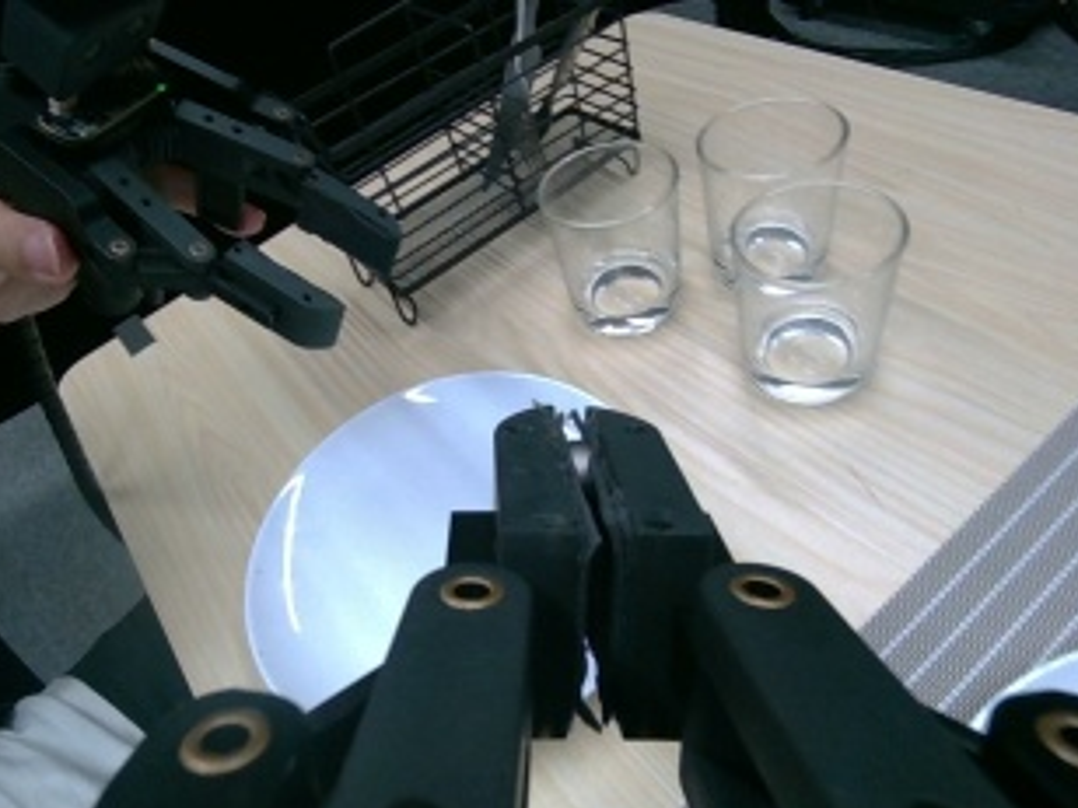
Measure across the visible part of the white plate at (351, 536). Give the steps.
Physical size ≈ 18.9 cm
Edges: (255, 665), (500, 373)
Size in the image = √((500 − 255)² + (665 − 373)²) = 381 px
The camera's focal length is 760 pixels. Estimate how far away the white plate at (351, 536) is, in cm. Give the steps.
Depth = focal length × physical size ÷ size in the image = 760 × 18.9 ÷ 381 = 37.7 cm
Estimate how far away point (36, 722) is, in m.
0.41
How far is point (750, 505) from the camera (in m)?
0.35
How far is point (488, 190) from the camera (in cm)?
56.4
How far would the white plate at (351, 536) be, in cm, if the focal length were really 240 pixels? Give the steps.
Depth = focal length × physical size ÷ size in the image = 240 × 18.9 ÷ 381 = 11.9 cm
